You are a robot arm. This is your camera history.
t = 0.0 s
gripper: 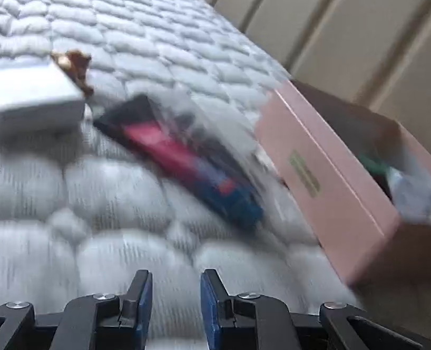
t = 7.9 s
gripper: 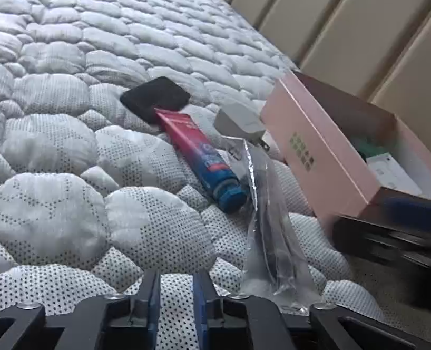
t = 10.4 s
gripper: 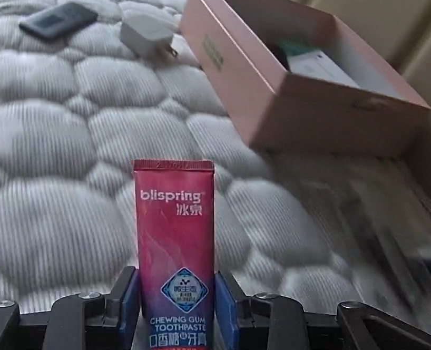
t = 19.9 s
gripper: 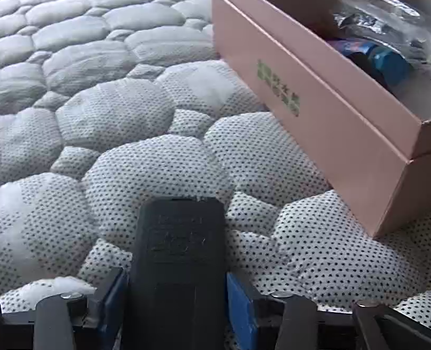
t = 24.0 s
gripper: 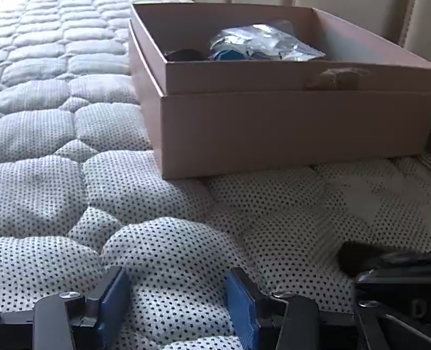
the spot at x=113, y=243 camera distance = 0.171 m
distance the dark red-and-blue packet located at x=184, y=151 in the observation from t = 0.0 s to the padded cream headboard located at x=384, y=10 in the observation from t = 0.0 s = 0.422 m
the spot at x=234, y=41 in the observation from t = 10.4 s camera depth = 0.311 m
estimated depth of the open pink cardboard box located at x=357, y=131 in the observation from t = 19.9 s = 0.166 m
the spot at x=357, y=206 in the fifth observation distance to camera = 0.216 m
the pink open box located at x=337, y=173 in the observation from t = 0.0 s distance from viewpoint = 0.294 m
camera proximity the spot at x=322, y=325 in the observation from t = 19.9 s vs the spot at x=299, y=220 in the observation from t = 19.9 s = the spot at x=322, y=325 in the observation from t = 19.9 s
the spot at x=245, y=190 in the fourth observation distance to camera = 0.195 m
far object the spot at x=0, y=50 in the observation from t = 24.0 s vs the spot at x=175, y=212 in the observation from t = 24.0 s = the spot at x=0, y=50 in the observation from t = 24.0 s
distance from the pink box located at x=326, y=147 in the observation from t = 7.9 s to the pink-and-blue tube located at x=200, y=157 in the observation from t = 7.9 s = 0.118 m
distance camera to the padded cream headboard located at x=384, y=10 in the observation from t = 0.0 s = 0.511 m
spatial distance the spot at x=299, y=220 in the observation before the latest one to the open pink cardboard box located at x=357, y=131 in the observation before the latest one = 0.050 m
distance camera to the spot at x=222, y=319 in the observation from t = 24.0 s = 0.143 m
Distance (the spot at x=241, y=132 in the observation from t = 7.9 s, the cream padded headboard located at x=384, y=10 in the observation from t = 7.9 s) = 0.387 m
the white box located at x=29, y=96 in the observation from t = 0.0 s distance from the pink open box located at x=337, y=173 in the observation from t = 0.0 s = 0.230 m
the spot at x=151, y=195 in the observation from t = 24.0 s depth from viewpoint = 0.204 m
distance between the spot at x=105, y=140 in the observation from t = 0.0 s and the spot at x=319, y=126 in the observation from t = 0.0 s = 0.172 m
